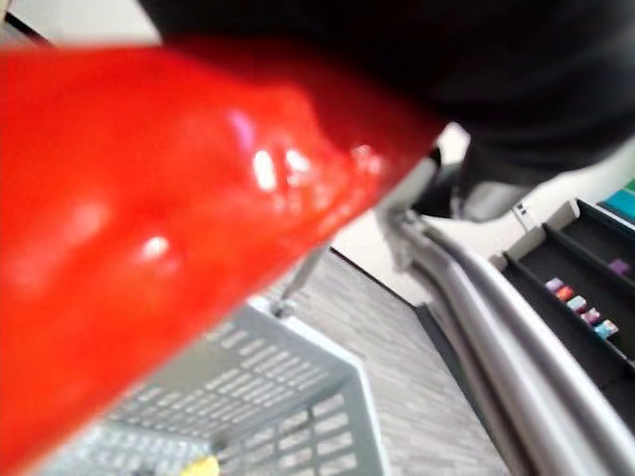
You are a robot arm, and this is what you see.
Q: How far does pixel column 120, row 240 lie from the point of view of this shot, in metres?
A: about 0.032 m
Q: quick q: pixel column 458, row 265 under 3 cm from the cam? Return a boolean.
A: false
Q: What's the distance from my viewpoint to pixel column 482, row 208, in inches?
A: about 3.9 in
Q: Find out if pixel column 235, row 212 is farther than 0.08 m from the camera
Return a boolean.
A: false
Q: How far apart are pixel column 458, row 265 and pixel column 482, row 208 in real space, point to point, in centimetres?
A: about 4.2 cm
